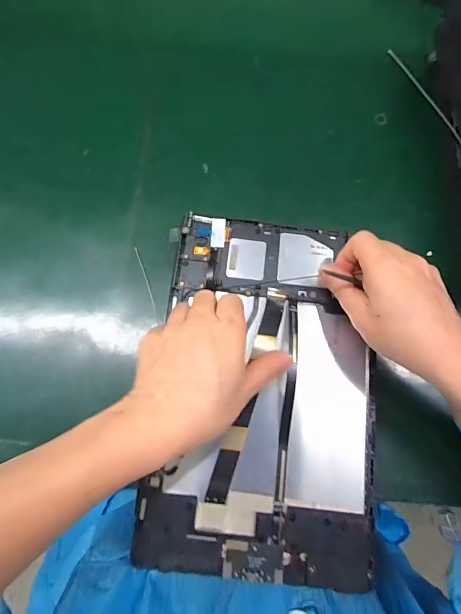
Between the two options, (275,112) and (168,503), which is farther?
(275,112)

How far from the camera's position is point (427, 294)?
0.222 meters

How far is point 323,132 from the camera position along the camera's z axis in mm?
371

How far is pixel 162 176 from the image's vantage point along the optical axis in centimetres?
35.7

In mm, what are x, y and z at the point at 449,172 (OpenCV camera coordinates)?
(187, -115, 325)

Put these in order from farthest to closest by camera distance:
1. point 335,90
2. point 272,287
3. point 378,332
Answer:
1. point 335,90
2. point 272,287
3. point 378,332

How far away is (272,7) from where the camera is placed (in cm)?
39.3

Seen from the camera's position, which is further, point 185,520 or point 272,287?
point 272,287

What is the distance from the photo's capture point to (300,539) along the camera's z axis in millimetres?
239

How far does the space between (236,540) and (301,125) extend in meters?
0.357

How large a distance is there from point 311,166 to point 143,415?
11.86 inches

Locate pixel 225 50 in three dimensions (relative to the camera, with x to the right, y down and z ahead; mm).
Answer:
(-5, -247, 367)

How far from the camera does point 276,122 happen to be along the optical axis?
37.6 centimetres

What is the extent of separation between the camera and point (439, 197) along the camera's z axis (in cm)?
33.1

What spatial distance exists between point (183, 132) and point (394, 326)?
0.880 feet

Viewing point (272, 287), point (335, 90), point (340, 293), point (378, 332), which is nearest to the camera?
point (378, 332)

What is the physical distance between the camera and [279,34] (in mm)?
376

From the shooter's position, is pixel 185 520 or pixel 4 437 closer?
pixel 185 520

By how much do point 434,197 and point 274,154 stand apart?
154 millimetres

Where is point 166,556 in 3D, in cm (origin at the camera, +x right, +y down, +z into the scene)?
(-3.9, 15.1, 23.1)

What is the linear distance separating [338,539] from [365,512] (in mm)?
24

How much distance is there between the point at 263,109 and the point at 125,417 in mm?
321

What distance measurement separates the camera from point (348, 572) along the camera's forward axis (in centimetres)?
23.4
